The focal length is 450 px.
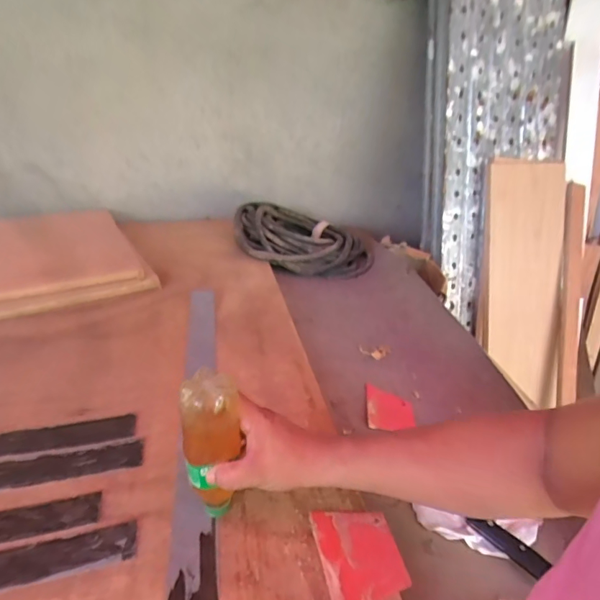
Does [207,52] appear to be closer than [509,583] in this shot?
No

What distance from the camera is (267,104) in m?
1.28

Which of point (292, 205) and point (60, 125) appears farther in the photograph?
point (292, 205)

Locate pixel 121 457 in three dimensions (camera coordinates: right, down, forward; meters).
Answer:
(-0.229, 0.202, 0.580)

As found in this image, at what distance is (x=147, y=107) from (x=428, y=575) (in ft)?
4.09

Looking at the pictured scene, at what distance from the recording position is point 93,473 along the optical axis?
0.56 m

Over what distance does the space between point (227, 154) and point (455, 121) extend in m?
0.65

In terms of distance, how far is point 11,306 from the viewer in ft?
2.87

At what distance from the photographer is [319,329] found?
89.7 cm

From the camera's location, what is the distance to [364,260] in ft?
4.26

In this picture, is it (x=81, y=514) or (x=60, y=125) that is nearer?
(x=81, y=514)

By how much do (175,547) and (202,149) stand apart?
1.12m

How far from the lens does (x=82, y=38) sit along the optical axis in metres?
1.12

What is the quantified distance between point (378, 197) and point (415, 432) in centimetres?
117.3

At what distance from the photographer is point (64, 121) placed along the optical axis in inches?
47.01

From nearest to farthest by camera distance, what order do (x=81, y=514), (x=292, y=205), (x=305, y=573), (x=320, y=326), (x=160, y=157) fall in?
1. (x=305, y=573)
2. (x=81, y=514)
3. (x=320, y=326)
4. (x=160, y=157)
5. (x=292, y=205)

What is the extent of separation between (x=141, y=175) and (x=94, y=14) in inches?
15.77

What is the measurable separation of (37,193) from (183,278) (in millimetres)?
586

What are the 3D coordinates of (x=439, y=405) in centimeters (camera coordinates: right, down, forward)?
(24.5, 18.5, 79.3)

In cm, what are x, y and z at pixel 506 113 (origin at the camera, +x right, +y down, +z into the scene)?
(52.2, -47.2, 114.5)

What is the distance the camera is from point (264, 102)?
1273 millimetres

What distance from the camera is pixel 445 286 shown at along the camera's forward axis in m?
1.27

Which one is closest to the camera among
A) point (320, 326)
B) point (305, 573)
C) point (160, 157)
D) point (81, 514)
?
point (305, 573)
